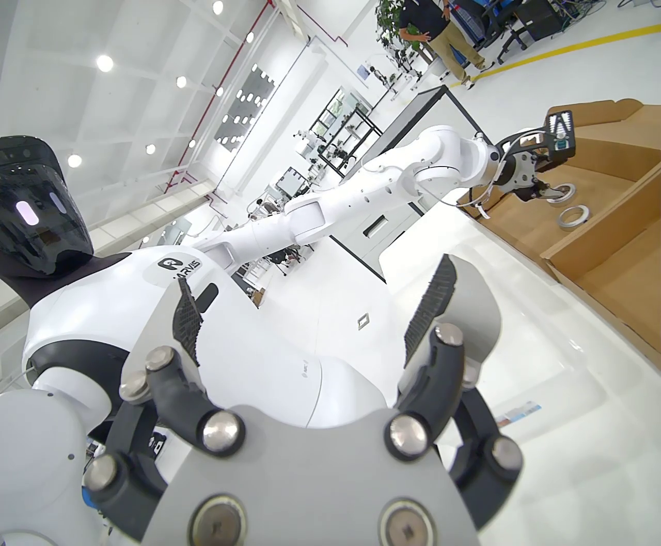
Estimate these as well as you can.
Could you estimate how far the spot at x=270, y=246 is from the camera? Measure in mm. 554mm
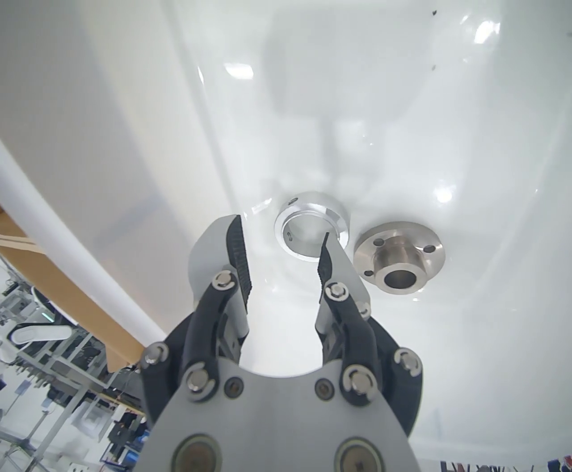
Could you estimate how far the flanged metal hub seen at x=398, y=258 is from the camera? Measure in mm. 126mm
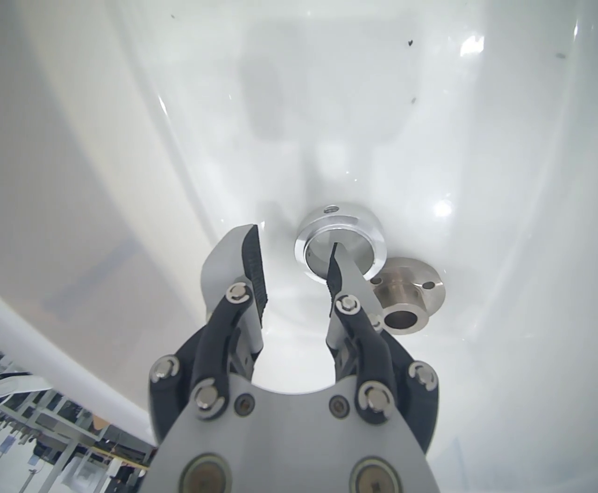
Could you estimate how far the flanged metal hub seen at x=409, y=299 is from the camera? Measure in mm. 120mm
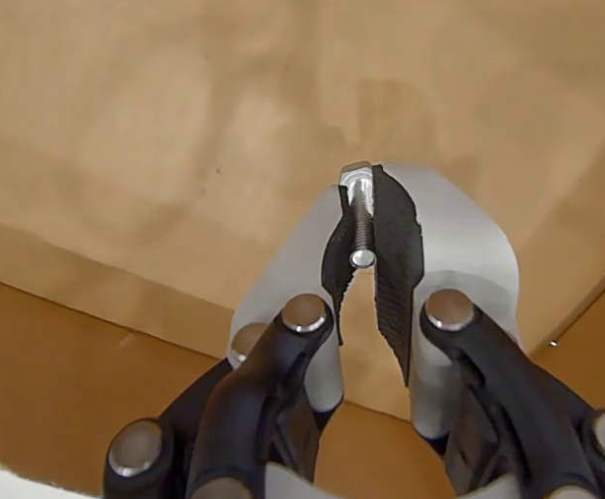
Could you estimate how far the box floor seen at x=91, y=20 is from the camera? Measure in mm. 142mm
